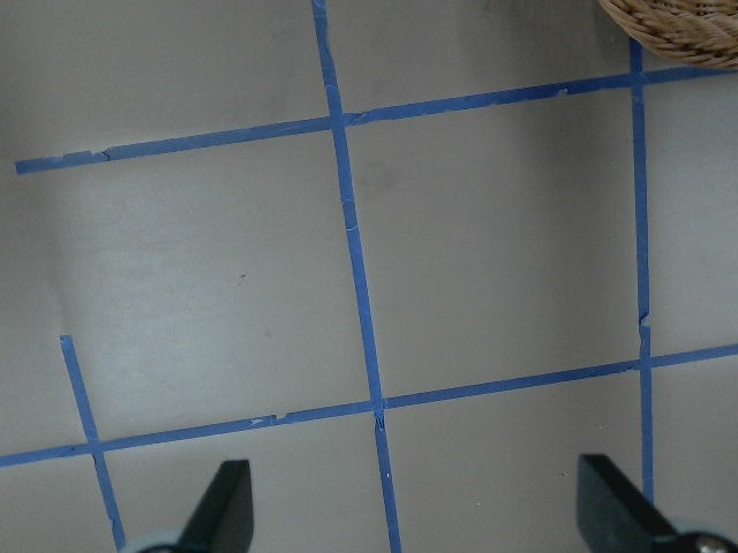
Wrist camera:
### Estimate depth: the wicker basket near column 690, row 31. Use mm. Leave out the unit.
361

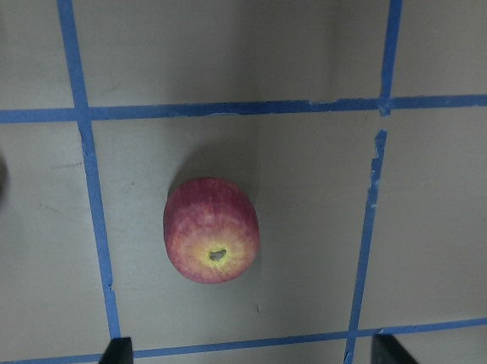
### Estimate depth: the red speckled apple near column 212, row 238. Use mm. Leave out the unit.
255

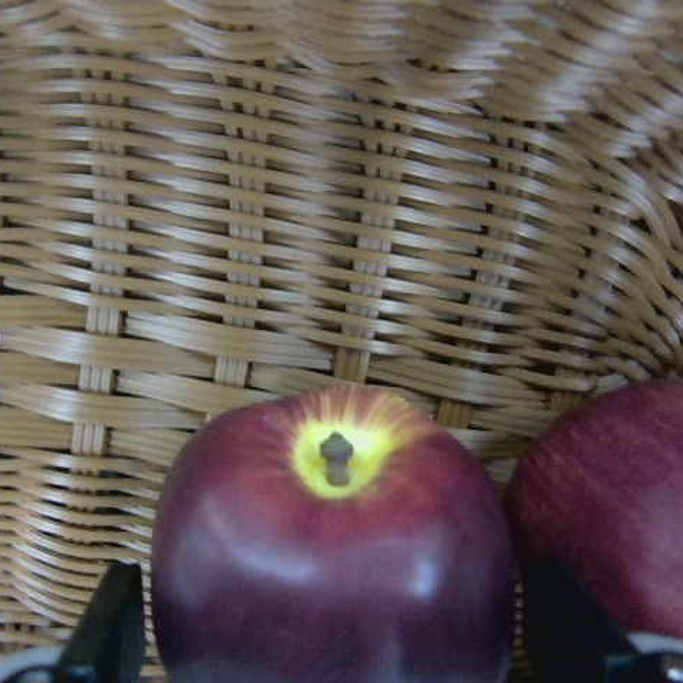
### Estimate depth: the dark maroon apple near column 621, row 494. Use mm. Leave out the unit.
132

